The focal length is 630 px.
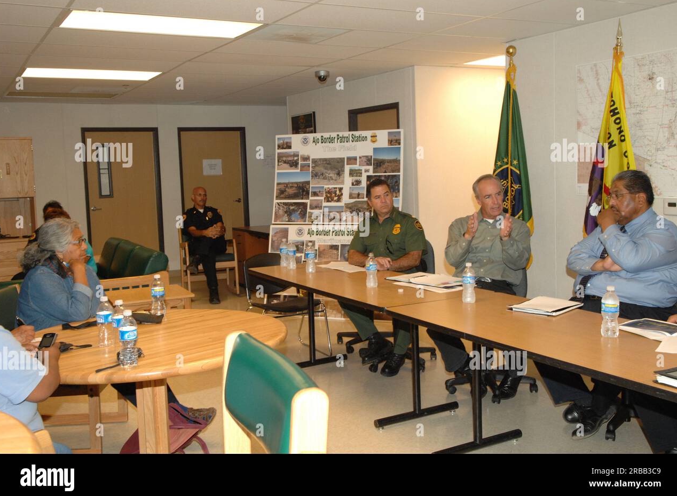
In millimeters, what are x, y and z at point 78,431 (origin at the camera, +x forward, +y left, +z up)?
(3934, 1623, -1144)

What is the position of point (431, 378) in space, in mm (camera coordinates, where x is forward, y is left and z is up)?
(4611, -682, -956)

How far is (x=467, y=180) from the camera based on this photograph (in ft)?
23.3

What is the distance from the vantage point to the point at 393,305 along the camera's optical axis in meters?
3.42

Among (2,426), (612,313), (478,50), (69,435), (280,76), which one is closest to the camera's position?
(2,426)

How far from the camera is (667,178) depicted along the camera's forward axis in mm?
4410

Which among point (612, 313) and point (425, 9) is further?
point (425, 9)

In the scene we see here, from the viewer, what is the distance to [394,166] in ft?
22.2

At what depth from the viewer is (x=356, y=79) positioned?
24.8ft

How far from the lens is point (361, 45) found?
5460mm

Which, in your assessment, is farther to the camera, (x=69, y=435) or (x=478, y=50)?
(x=478, y=50)

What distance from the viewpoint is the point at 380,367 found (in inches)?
195

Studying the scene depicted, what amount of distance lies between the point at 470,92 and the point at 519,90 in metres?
1.50

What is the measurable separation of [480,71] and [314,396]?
6.48 metres

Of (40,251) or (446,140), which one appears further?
(446,140)

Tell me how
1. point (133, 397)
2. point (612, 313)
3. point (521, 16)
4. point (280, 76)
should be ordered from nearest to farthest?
1. point (612, 313)
2. point (133, 397)
3. point (521, 16)
4. point (280, 76)

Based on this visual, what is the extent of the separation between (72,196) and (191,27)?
218 inches

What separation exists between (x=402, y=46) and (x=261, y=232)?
345 cm

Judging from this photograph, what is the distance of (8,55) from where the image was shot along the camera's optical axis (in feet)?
17.8

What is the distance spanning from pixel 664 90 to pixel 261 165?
7256mm

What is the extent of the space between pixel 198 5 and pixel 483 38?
2540mm

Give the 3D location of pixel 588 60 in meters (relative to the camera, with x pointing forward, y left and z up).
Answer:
(4.92, -1.95, 1.47)

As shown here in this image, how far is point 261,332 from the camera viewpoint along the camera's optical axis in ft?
9.33
